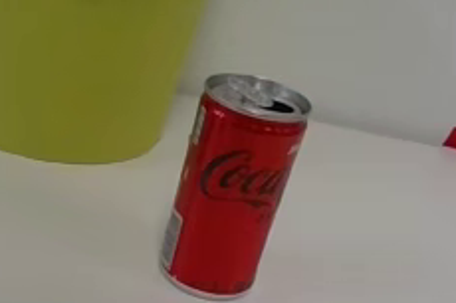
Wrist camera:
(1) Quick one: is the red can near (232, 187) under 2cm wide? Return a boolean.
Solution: False
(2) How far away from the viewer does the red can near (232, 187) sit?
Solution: 36.4cm
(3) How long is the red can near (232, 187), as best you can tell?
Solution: 11.2cm
